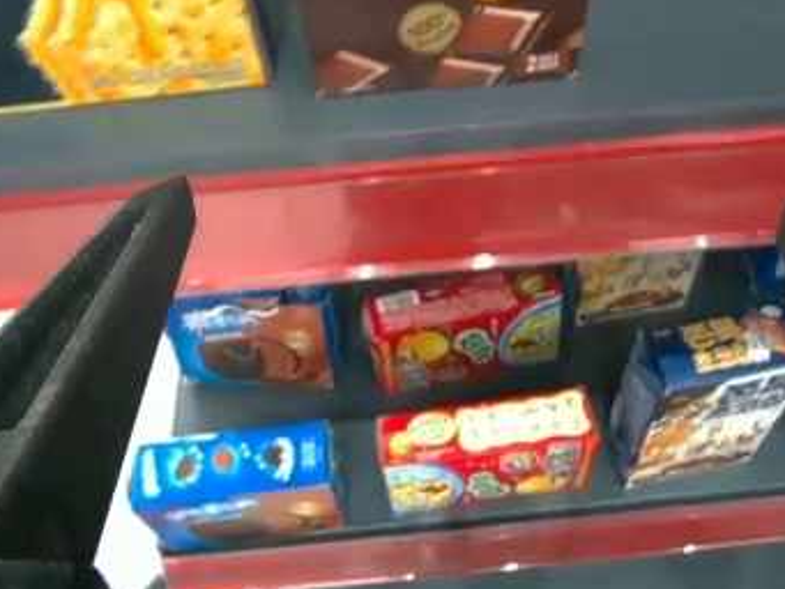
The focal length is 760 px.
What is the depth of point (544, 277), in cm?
60.6
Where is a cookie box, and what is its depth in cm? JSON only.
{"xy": [233, 486], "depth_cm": 51.3}
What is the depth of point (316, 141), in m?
0.259
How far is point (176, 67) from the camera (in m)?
0.264
